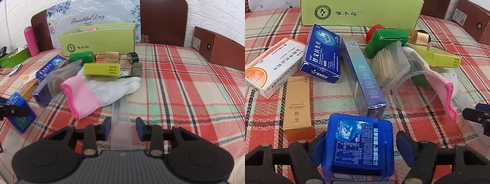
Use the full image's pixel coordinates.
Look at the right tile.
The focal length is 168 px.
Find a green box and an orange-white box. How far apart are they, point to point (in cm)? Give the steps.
Green box: pixel (386, 39), depth ≈ 24.6 cm
Orange-white box: pixel (272, 66), depth ≈ 21.9 cm
Gap across the image ≈ 17.3 cm
Depth gap = 24.6 - 21.9 = 2.7 cm
Straight-line distance = √(gap across the image² + depth gap²) = √(17.3² + 2.7²) = 17.5 cm
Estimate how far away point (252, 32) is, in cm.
30.3
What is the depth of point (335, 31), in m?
0.339
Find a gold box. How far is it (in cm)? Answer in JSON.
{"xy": [297, 107], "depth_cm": 17.8}
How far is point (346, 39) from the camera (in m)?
0.259
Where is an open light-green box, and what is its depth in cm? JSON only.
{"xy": [361, 3], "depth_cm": 32.4}
